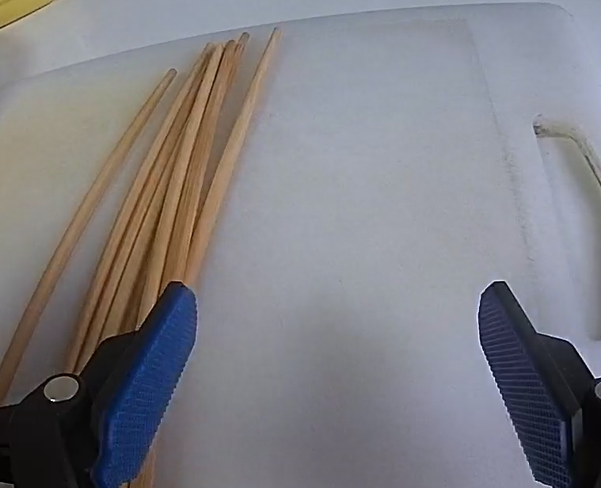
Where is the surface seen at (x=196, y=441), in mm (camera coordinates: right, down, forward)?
(-35, 67, 151)

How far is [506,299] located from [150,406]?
0.259 feet

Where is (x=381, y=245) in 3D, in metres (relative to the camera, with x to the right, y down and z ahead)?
(0.029, 0.001, 0.173)

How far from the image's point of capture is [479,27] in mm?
219

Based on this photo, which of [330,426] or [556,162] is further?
[556,162]

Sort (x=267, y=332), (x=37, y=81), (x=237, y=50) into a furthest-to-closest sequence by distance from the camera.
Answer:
(x=37, y=81), (x=237, y=50), (x=267, y=332)

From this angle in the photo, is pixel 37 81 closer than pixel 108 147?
No

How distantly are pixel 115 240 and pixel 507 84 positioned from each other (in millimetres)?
184

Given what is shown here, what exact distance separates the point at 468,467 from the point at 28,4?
49.5 centimetres

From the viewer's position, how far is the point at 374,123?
0.201 metres

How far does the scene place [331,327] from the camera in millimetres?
162

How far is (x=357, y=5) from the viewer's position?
26.6cm

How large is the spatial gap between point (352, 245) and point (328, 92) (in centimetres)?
8.1

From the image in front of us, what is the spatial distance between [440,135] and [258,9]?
16.6cm

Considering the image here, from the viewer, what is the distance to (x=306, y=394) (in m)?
0.153

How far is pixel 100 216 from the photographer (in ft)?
0.687

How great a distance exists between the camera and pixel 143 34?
11.92 inches

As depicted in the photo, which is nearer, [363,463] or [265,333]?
[363,463]

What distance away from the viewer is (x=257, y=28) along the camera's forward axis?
0.253 metres

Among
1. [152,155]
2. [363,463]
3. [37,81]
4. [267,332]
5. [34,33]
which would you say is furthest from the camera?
[34,33]

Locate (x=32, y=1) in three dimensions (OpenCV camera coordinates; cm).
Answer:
(-26.6, -22.1, 37.6)

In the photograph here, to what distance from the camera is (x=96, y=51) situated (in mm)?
308

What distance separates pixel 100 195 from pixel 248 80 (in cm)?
9.1
